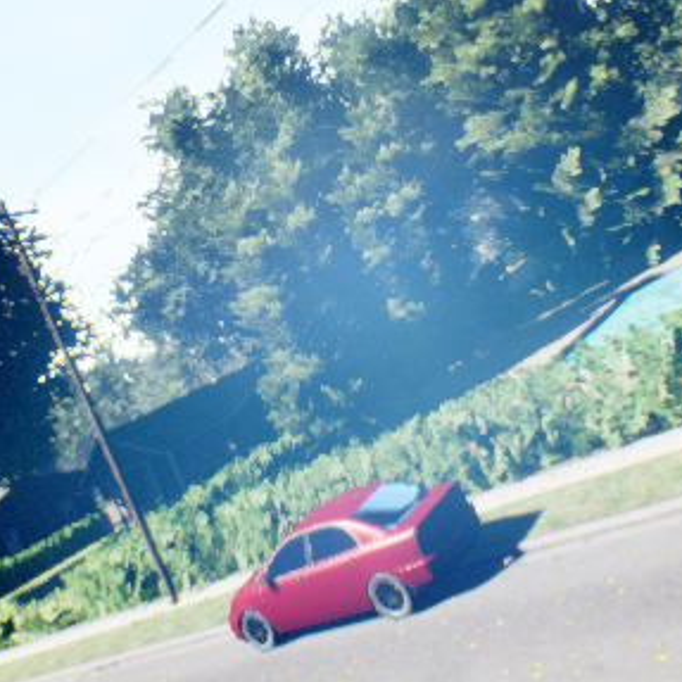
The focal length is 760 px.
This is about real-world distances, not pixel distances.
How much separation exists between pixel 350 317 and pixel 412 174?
13.1 m

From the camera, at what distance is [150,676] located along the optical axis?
16115 millimetres

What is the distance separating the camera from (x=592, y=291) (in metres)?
48.0

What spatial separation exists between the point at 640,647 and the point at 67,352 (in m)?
16.7

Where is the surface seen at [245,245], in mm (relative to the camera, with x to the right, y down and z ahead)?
(-4121, -4242, 32178)

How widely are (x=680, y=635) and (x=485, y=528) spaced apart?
5800 millimetres

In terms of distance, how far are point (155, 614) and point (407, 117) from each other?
176 ft

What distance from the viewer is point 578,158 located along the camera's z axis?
45607mm

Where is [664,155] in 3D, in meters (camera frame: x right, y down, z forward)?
(18.08, -10.67, 42.57)

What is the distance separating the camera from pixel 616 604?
9.20 meters

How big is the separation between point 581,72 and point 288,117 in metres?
18.0

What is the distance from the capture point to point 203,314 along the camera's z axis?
171ft

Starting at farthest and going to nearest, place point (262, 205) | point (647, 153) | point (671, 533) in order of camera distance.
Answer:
1. point (647, 153)
2. point (262, 205)
3. point (671, 533)

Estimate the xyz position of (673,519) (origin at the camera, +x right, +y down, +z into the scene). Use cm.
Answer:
(423, 215, 1058)

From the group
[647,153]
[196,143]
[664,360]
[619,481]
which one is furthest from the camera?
[196,143]

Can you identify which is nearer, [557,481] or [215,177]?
[557,481]

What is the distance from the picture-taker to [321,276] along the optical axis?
34.9 m

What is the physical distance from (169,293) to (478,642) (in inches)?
1766

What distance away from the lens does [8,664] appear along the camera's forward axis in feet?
82.7

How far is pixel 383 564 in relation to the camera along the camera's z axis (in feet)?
39.4

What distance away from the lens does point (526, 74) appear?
4606 cm

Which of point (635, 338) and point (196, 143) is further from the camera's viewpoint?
point (196, 143)

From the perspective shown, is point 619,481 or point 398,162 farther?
point 398,162
